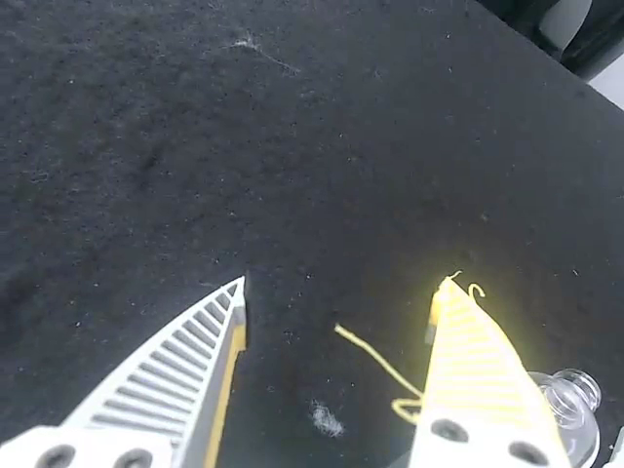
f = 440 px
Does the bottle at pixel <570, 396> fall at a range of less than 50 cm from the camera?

Yes.

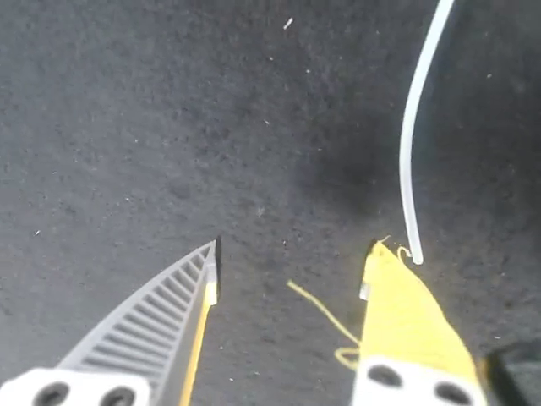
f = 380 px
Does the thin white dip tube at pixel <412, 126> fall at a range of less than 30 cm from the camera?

Yes.

